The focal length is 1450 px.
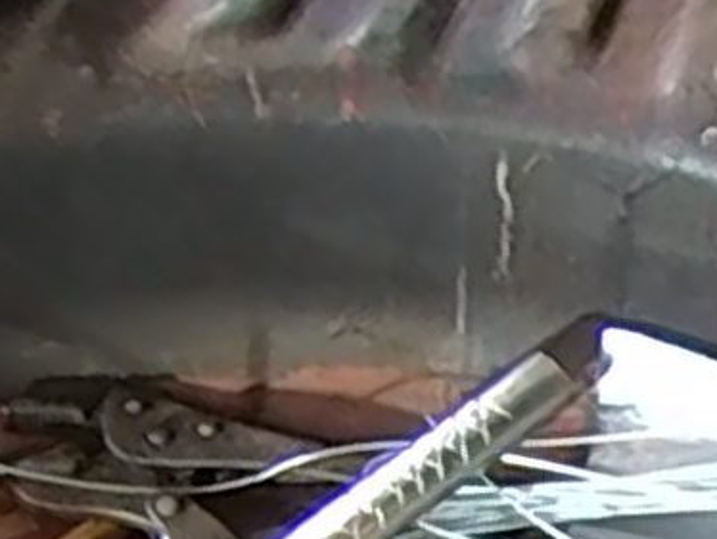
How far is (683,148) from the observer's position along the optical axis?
0.47 meters

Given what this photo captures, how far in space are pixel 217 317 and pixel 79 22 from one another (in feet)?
0.39

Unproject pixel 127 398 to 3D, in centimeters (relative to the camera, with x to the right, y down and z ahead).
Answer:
(-8.7, 4.9, 54.6)

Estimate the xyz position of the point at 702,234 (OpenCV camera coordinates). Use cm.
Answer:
(11.4, -1.1, 48.2)

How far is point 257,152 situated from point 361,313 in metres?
0.08

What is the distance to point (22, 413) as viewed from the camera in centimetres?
53.5

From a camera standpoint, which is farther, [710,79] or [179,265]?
[179,265]

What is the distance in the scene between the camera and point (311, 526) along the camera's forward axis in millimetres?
461

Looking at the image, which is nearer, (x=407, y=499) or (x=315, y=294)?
(x=407, y=499)

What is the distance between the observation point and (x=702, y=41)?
0.49m

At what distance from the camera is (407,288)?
0.54m

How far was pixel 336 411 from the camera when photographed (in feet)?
1.82

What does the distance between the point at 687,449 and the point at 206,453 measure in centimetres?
16.9

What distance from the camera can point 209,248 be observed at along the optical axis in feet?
1.77

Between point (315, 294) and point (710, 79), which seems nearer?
point (710, 79)

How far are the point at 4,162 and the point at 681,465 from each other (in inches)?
9.99

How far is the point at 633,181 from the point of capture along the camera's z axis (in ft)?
1.58

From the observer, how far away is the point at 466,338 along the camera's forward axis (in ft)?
1.78

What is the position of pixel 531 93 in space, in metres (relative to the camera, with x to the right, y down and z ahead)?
(0.058, -0.059, 0.488)

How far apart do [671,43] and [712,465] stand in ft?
0.47

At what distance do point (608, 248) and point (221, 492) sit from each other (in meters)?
0.16
